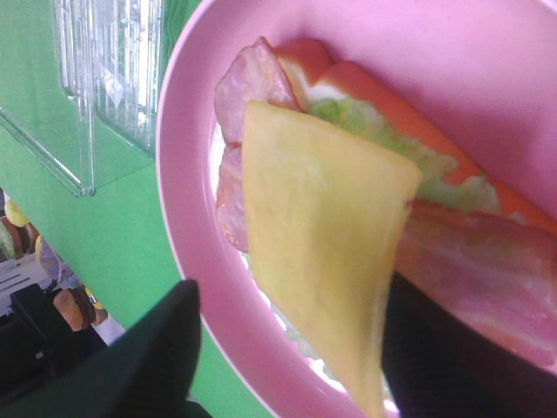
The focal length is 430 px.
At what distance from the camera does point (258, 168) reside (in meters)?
0.15

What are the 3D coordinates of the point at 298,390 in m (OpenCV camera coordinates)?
(0.010, 0.098, 0.219)

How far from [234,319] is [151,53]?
0.15 metres

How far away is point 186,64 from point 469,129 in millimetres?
113

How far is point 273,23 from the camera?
0.17 m

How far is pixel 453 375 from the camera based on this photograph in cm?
7.3

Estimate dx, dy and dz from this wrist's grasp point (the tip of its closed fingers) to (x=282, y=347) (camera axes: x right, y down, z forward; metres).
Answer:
(0.002, 0.049, 0.107)

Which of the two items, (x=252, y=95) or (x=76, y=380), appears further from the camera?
(x=252, y=95)

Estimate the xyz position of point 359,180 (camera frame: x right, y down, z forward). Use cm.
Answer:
(2.0, -0.3, 10.9)

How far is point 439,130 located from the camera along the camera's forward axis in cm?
14.6

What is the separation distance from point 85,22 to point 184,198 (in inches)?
5.54

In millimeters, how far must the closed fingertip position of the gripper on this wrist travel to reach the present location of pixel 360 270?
25

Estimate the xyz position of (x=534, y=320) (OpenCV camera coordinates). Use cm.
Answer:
(6.9, 3.4, 11.9)

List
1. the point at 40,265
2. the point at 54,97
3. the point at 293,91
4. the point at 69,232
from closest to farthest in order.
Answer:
the point at 293,91 → the point at 54,97 → the point at 69,232 → the point at 40,265

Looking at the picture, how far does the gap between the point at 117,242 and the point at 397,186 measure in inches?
11.94

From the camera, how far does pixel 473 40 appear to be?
5.19 inches

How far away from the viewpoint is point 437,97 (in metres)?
0.14

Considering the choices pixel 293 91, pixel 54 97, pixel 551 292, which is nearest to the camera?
pixel 551 292

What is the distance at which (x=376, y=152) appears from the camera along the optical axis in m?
0.10

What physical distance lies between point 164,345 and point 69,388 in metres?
0.02

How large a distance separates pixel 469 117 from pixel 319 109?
48 mm

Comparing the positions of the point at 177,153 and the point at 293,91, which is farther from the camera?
the point at 177,153

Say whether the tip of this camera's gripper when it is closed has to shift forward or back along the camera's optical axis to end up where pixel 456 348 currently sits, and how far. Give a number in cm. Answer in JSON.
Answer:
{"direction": "back", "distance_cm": 4.1}

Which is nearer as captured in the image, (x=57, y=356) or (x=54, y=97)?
(x=54, y=97)

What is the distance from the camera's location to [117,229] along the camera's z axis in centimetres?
35.0

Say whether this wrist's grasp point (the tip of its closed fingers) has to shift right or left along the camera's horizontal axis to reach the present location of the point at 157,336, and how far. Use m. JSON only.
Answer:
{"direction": "left", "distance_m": 0.024}

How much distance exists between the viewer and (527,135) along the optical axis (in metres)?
0.13
